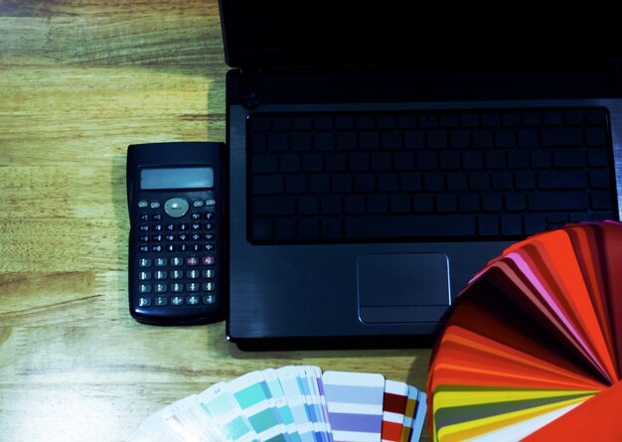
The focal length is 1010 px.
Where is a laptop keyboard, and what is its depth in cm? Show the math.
Pixel: (425, 173)
Opposite edges: (246, 185), (613, 167)
Size in the image = sqrt((613 - 246)**2 + (185 - 167)**2) = 367 px
True size ~ 32.1 cm
Depth = focal length * true size / size in the image = 1010 * 32.1 / 367 = 88.3 cm
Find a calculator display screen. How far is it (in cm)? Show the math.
Pixel: (177, 178)
Opposite edges: (140, 179), (213, 177)
Size in the image = sqrt((213 - 140)**2 + (179 - 177)**2) = 73 px
True size ~ 6.4 cm
Depth = focal length * true size / size in the image = 1010 * 6.4 / 73 = 88.5 cm
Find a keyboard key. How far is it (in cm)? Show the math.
Pixel: (409, 226)
Opposite edges: (345, 227), (474, 225)
Size in the image = sqrt((474 - 345)**2 + (227 - 225)**2) = 129 px
True size ~ 11.2 cm
Depth = focal length * true size / size in the image = 1010 * 11.2 / 129 = 87.7 cm
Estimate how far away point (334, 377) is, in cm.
86.3
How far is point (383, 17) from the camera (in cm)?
86.5
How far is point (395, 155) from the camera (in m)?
0.887
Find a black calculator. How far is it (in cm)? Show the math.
Pixel: (177, 231)
Opposite edges: (177, 142), (177, 323)
Size in the image = 323 - 142 = 181 px
True size ~ 15.7 cm
Depth = focal length * true size / size in the image = 1010 * 15.7 / 181 = 87.6 cm
